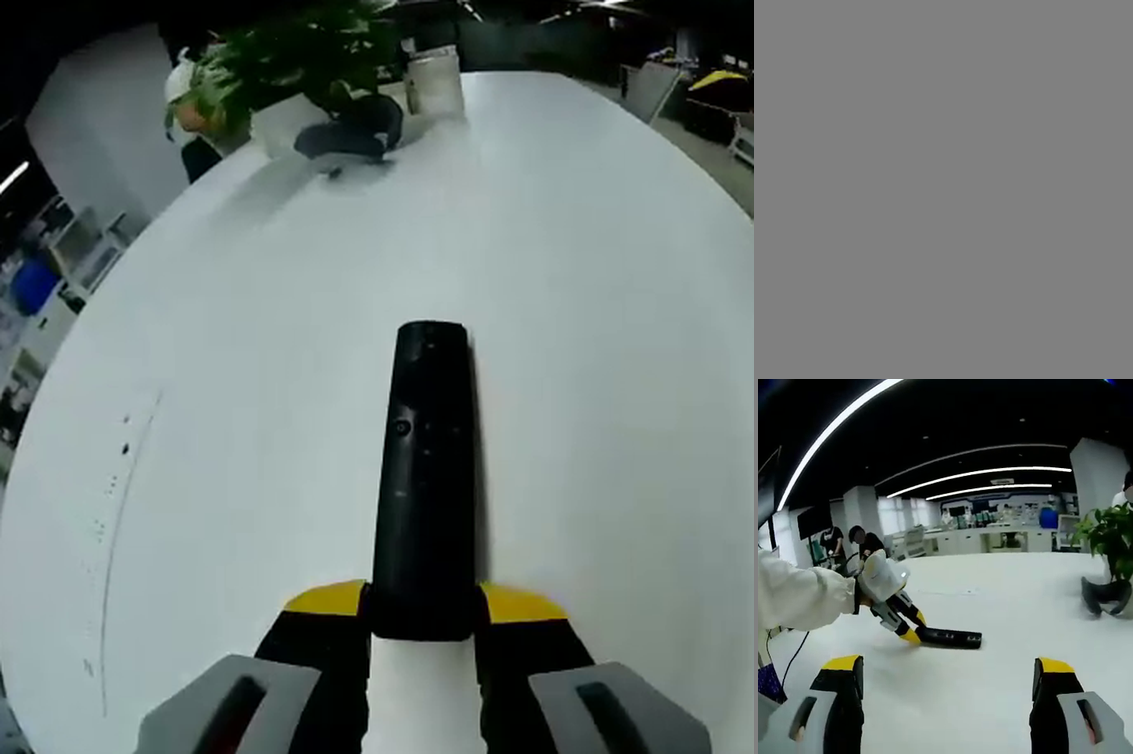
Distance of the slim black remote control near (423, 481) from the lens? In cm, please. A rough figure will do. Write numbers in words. Twelve centimetres.
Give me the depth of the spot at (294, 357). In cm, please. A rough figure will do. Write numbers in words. Twenty-three centimetres.
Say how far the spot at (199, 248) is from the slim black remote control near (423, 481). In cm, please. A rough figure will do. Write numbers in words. Forty-six centimetres.
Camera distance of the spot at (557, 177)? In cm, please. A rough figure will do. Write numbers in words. Twenty-eight centimetres.
